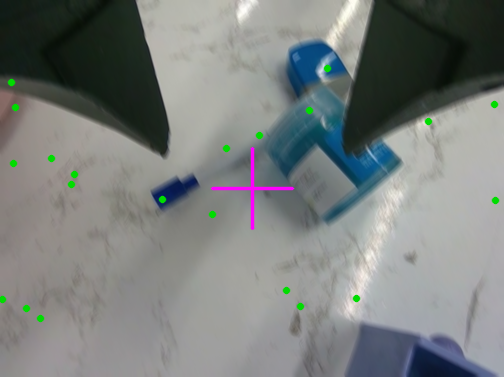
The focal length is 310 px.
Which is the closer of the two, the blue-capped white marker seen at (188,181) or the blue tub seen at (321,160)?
blue tub
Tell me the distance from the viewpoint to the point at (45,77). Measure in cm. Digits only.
6.1
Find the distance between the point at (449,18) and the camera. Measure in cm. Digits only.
7.0
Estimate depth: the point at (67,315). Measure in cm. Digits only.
20.4
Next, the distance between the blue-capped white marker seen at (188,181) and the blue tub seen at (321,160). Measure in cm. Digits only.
9.9
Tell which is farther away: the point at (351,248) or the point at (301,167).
point at (351,248)
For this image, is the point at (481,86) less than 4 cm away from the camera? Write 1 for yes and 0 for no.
0
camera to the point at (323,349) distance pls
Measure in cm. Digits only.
20.7
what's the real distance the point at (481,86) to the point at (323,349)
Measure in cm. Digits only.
18.9
